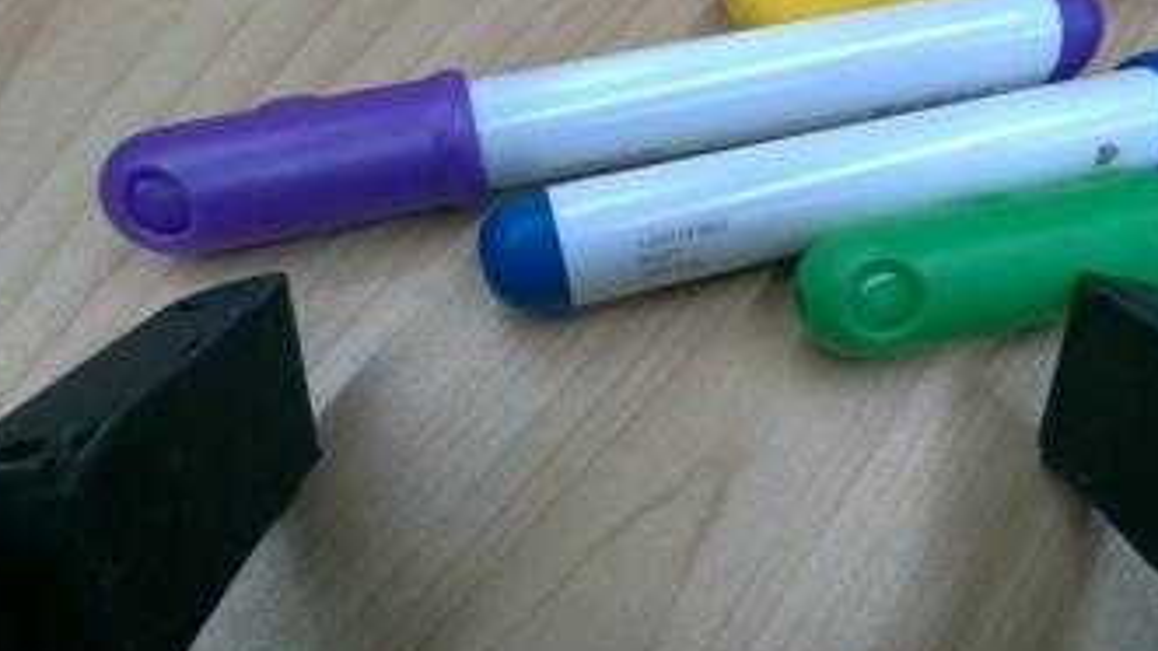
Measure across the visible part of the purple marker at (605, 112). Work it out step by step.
Actual size ~ 13.2 cm
Opposite edges: (104, 201), (1093, 26)
Apparent size = sqrt((1093 - 104)**2 + (201 - 26)**2) = 1004 px
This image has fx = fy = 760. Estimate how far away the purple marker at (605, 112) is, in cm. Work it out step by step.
Distance = focal length * actual size / apparent size = 760 * 13.2 / 1004 = 10.0 cm
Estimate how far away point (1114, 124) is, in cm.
9.7
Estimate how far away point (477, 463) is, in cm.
9.5
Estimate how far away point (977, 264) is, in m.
0.09
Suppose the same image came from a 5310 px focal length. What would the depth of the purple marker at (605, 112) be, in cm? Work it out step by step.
Distance = focal length * actual size / apparent size = 5310 * 13.2 / 1004 = 69.8 cm
